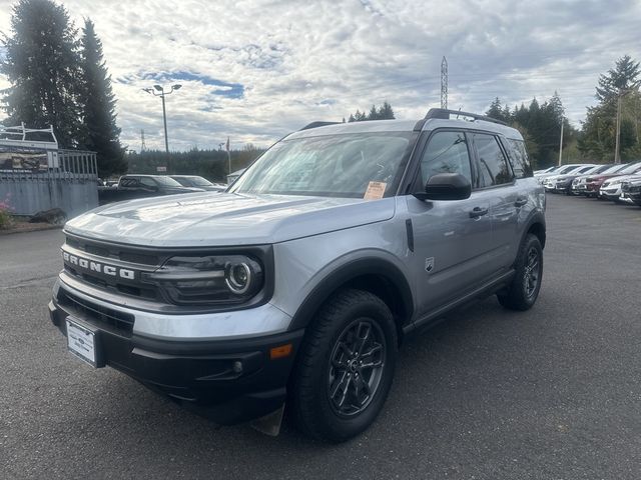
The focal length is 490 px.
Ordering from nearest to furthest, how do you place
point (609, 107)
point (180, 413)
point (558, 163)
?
point (180, 413), point (609, 107), point (558, 163)

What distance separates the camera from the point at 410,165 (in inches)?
127

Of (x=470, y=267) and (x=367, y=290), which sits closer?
(x=367, y=290)

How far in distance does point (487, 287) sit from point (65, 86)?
37056 millimetres

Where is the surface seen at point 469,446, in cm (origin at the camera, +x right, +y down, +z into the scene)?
(81, 113, 266)

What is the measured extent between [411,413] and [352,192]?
57.3 inches

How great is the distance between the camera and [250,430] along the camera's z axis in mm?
2834

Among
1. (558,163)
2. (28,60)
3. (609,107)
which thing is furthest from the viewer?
(558,163)

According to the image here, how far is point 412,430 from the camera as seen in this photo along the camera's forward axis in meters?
2.83

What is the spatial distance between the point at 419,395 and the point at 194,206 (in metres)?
1.92

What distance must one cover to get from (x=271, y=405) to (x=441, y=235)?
169 cm

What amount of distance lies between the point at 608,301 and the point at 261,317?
15.5 ft

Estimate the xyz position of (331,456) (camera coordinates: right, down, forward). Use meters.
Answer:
(0.06, 1.15, 2.58)

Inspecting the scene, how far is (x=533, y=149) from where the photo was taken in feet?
217

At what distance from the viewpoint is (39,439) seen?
2.75 metres

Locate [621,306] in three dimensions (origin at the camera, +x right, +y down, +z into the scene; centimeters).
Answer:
(322, 71, 520)

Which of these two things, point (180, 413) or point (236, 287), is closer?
point (236, 287)

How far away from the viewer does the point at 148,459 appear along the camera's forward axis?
257 centimetres

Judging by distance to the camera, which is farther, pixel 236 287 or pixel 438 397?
pixel 438 397

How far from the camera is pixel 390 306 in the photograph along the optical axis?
310 cm

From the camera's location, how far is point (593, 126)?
5544 cm

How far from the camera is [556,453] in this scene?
2.58m

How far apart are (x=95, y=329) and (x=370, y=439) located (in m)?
1.59
